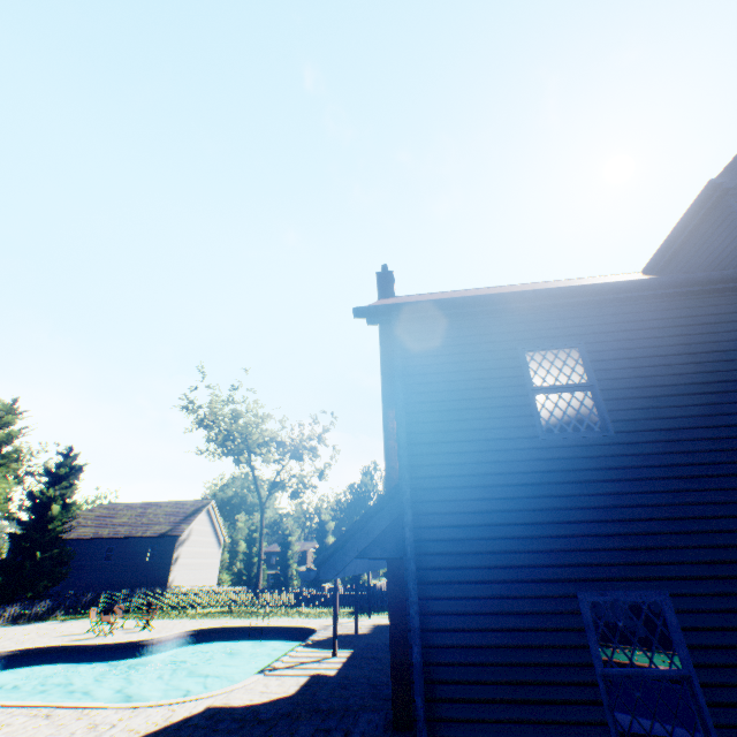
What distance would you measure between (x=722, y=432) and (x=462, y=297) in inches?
161

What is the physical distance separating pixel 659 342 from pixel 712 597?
3492 mm

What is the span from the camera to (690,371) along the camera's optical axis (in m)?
5.57

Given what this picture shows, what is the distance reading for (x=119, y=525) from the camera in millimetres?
42438

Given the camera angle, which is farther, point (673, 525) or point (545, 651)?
point (673, 525)

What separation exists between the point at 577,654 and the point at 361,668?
979cm

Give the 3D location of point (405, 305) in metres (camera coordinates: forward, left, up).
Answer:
(6.29, -0.64, 1.07)

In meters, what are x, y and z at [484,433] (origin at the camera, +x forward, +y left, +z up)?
(5.55, -1.74, -0.98)

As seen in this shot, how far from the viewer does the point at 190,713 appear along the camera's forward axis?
27.2 feet

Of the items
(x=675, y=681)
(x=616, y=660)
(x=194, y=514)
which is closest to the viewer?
(x=675, y=681)

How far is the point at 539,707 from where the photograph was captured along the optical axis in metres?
4.09

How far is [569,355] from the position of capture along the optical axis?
25.6 ft

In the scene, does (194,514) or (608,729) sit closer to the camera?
(608,729)

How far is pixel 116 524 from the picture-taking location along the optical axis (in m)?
42.7

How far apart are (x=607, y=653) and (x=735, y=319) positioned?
27.6ft

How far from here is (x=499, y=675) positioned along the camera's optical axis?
14.0 feet

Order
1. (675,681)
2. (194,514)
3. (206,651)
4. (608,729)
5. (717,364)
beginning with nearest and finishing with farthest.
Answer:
1. (608,729)
2. (717,364)
3. (675,681)
4. (206,651)
5. (194,514)

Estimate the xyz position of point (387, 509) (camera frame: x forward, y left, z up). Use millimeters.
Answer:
(5328, -275, -2040)

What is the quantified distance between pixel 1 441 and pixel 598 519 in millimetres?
34506

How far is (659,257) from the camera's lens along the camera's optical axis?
8.20m

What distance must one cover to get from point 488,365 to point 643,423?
7.47ft

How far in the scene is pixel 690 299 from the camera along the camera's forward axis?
611cm

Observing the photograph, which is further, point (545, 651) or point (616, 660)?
point (616, 660)
